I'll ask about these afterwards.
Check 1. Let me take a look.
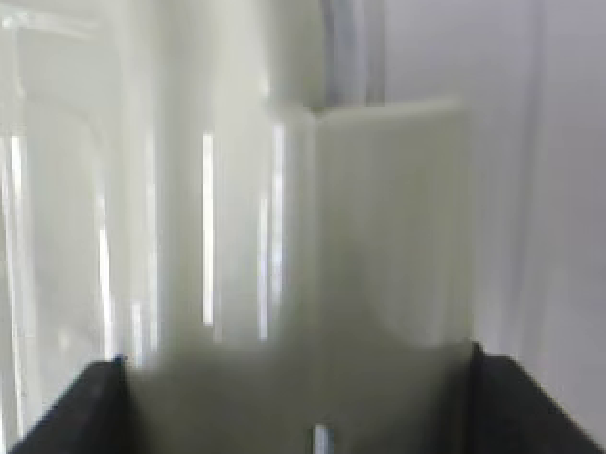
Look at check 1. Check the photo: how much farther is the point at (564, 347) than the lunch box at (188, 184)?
~5.3 cm
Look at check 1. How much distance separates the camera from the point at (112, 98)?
~11.1 cm
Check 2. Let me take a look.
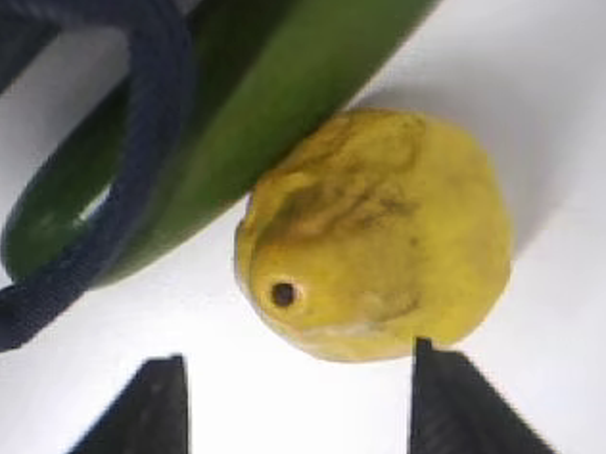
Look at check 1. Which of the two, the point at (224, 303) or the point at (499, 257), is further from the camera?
the point at (499, 257)
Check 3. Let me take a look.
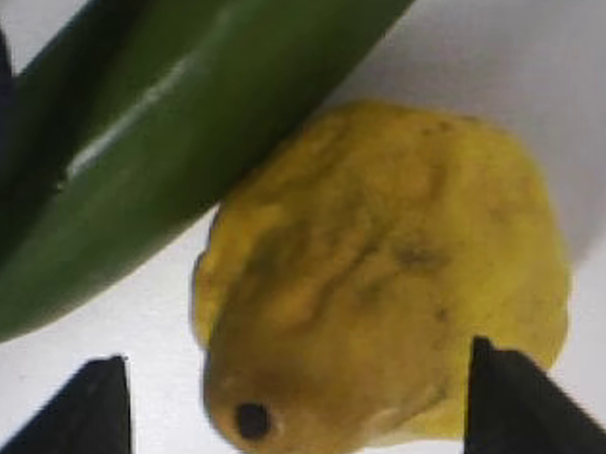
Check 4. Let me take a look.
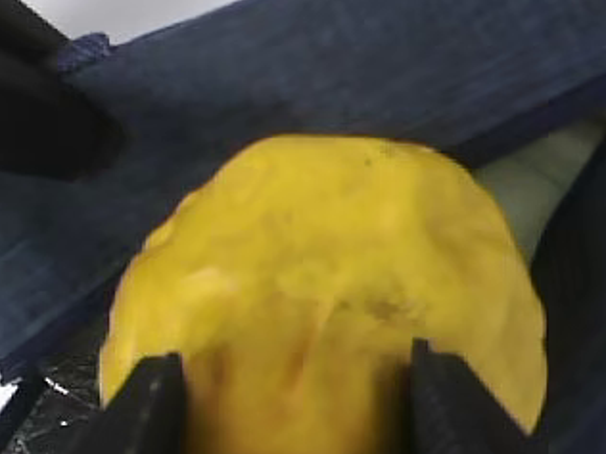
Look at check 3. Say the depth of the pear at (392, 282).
~15.0 cm
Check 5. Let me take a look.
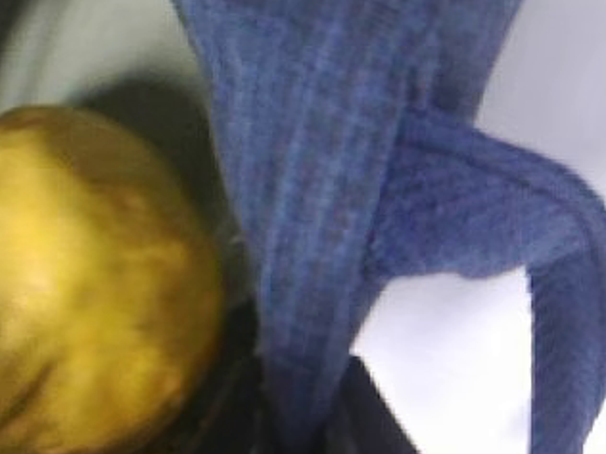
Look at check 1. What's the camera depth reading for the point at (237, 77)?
~9.5 cm
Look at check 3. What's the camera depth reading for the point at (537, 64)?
~20.7 cm
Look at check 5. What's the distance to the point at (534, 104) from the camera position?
~26.5 cm
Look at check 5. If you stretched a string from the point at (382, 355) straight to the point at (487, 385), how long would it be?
~3.2 cm
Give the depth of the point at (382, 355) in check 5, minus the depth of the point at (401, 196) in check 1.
18.2 cm
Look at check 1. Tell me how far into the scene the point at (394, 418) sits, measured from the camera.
~10.3 cm
